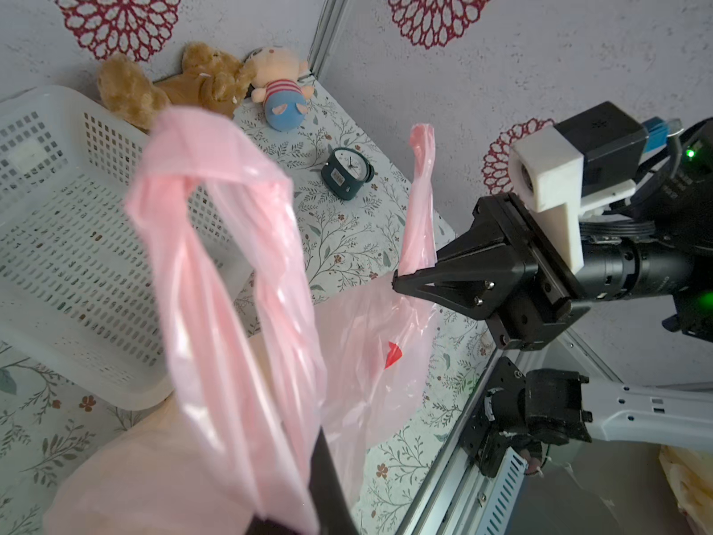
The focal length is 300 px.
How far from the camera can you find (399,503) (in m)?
0.437

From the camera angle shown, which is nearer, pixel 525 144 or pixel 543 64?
pixel 525 144

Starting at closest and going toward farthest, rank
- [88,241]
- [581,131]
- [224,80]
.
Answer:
1. [581,131]
2. [88,241]
3. [224,80]

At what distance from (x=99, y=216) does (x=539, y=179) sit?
0.512m

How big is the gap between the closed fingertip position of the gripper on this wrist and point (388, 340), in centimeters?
15.1

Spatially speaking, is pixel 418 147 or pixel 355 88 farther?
pixel 355 88

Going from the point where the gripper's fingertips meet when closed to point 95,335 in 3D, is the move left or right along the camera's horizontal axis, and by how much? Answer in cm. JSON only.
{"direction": "left", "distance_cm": 31.1}

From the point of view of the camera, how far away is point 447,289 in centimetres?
23.9

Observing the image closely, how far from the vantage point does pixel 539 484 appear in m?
0.557

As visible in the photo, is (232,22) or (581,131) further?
(232,22)

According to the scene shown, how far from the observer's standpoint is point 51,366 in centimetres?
23.4

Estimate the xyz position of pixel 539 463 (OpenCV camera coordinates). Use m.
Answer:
(0.306, 0.315, 0.575)

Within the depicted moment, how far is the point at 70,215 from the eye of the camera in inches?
14.27

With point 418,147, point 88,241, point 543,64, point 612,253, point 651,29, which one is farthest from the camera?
point 543,64

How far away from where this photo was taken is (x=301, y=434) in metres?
0.078

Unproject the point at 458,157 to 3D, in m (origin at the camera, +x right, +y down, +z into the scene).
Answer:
(0.221, -0.233, 0.715)

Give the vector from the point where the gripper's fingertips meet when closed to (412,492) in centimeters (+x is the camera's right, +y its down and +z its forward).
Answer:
(9.3, 25.3, 35.6)

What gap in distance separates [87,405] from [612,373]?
38.68 inches

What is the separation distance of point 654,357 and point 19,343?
1.006m

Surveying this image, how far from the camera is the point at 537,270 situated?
22.0 centimetres

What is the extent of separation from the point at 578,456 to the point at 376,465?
41.4 cm

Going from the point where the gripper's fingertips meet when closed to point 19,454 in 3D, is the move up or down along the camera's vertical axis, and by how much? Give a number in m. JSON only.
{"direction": "down", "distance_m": 0.139}

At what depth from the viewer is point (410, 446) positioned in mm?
476

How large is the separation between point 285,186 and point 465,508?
57.2 cm

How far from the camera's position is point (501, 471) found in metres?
0.534

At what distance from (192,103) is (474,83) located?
20.69 inches

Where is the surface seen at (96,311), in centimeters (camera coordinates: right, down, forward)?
(-33.5, 5.3, 33.7)
